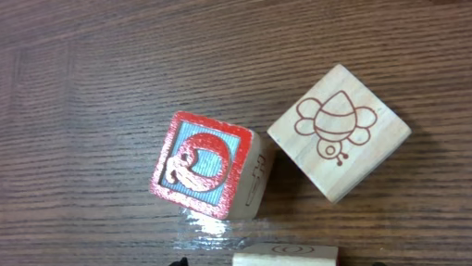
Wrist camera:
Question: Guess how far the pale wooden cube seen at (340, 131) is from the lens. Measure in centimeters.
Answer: around 8.7 cm

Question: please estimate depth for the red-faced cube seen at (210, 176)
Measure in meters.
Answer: around 0.095 m

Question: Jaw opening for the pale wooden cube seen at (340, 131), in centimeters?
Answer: around 3.0 cm

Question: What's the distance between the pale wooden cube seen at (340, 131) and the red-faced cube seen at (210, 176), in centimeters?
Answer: around 4.2 cm

